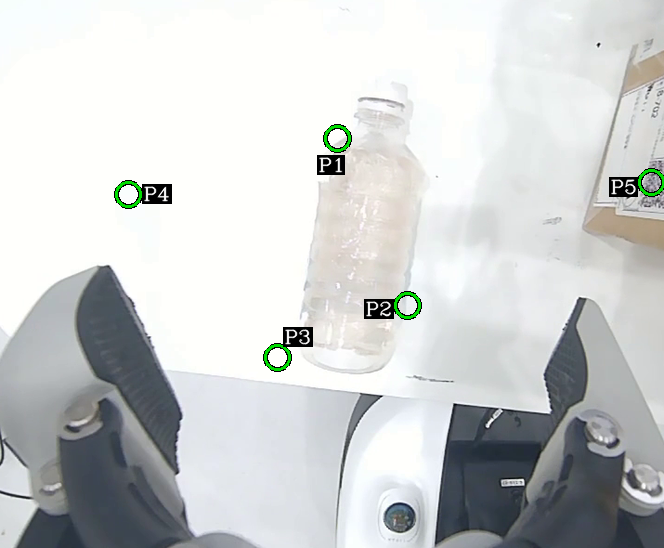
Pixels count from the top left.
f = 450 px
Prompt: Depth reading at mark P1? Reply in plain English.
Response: Somewhere near 31.1 cm.

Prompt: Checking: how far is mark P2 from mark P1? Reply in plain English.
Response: About 13.0 cm.

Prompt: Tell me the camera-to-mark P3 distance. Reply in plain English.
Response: That's 34.6 cm.

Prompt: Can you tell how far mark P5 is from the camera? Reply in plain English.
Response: I'd estimate 23.3 cm.

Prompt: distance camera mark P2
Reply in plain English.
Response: About 33.0 cm from the camera.

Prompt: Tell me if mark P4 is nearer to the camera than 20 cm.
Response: No.

